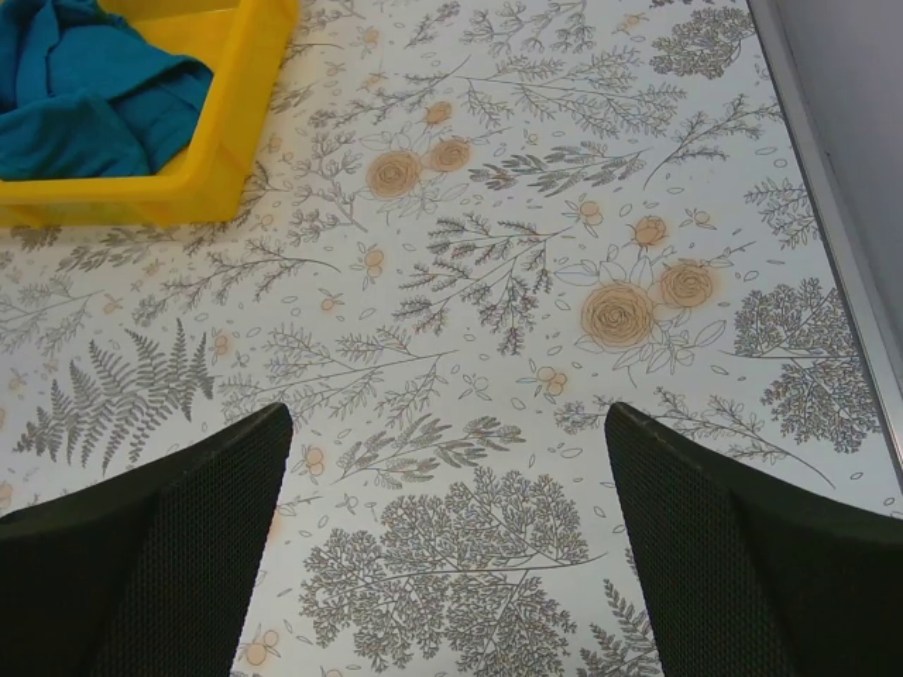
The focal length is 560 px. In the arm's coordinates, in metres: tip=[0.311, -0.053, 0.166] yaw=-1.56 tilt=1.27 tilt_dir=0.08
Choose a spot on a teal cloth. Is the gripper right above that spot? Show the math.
Teal cloth: at (99, 102)
Where the gripper would land: (521, 491)
Offset right in the image: about -0.280 m
Offset up in the image: about 0.271 m
Image right, in the arm's axes = (cos(yaw), sin(yaw)) = (cos(-1.56), sin(-1.56)) = (0.011, -1.000)
Image up, in the arm's axes = (-sin(yaw), cos(yaw)) = (1.000, 0.011)
Move = offset right * image right + offset up * image up = -0.280 * (0.011, -1.000) + 0.271 * (1.000, 0.011) = (0.268, 0.283) m
Target = tip + move = (0.311, -0.053) + (0.268, 0.283) = (0.579, 0.230) m
Length of the move = sqrt(0.268^2 + 0.283^2) = 0.390 m
Lined up (within 0.02 m)? 0.390 >= 0.02, so no
